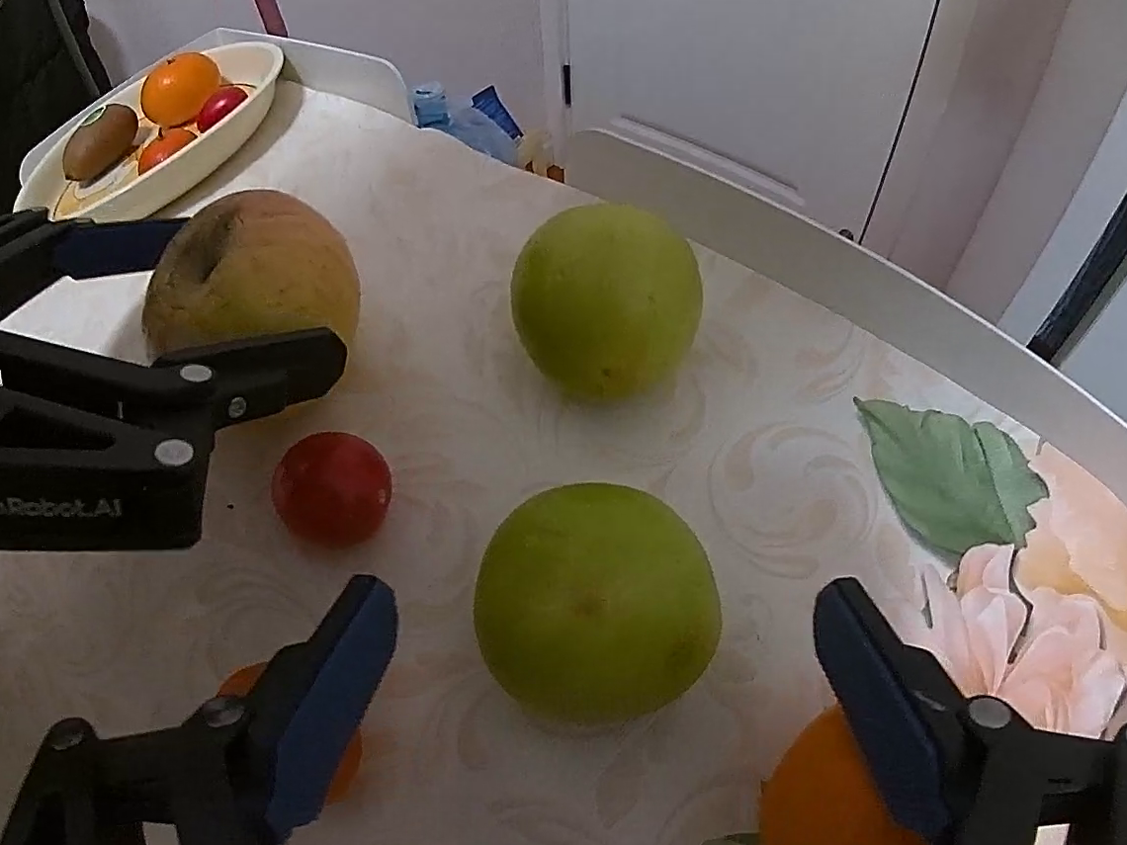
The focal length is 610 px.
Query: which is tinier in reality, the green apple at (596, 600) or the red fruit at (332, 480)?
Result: The red fruit.
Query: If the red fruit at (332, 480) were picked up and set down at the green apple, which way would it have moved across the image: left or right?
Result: Right.
